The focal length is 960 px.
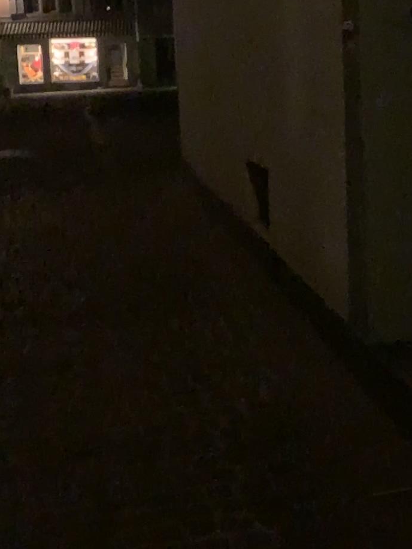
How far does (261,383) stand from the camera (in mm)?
3898

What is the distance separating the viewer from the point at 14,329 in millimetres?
4662

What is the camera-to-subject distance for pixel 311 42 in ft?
13.8

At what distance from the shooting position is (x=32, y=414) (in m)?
3.72

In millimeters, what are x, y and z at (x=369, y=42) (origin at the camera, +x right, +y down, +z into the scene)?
(624, -883, 3568)

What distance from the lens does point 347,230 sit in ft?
12.8

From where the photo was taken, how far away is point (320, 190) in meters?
4.25

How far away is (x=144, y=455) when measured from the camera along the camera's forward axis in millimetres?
3353

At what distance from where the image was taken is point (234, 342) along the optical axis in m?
4.36

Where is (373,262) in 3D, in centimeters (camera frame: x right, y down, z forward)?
(66, -5, 377)

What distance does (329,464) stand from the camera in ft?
10.5
